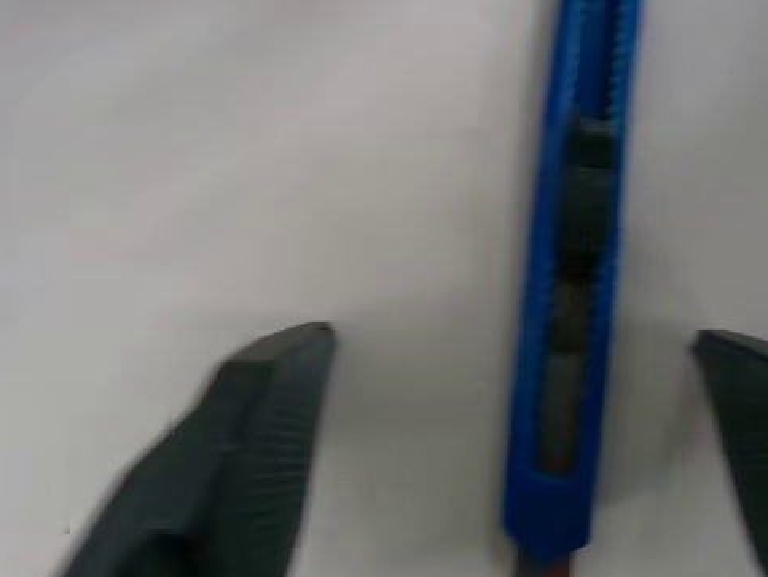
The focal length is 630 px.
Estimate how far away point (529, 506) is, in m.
0.10
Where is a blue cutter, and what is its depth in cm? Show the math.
Pixel: (558, 399)
Endpoints: (523, 298), (612, 307)
Span in the image = √((612 − 523)² + (307 − 298)²) = 89 px
Physical span ≈ 1.4 cm
Distance from the camera = focal length × physical span ÷ span in the image = 630 × 1.4 ÷ 89 = 9.9 cm
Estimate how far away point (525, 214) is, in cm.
10.2
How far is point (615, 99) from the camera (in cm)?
9.8
